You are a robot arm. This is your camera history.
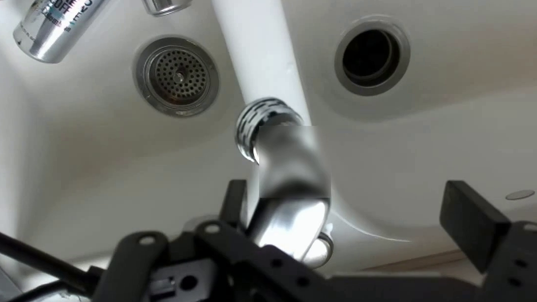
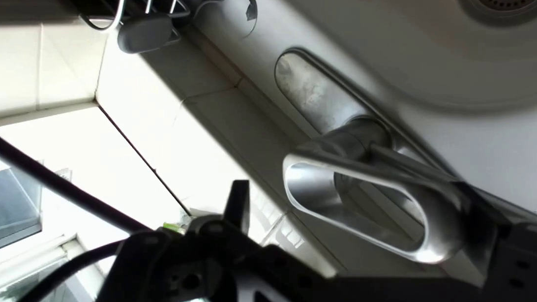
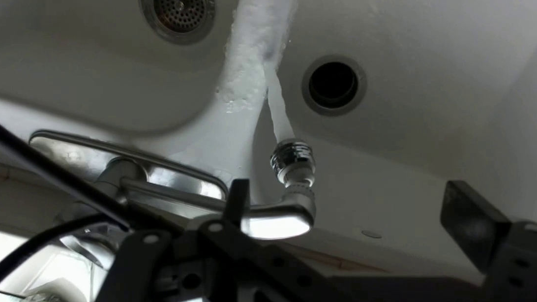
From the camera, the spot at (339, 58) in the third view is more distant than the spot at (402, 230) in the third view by 9cm.
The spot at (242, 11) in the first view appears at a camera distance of 28cm.
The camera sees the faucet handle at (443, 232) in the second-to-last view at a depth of 16cm.
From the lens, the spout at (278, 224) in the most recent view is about 24cm away.
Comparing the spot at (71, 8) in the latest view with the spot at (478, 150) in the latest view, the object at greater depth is the spot at (478, 150) in the latest view.
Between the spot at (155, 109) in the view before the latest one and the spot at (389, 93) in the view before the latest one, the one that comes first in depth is the spot at (389, 93) in the view before the latest one.
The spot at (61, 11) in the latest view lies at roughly 56cm from the camera.
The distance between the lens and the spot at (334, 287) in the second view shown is 8cm.
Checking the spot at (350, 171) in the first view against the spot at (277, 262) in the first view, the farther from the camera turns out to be the spot at (350, 171) in the first view.
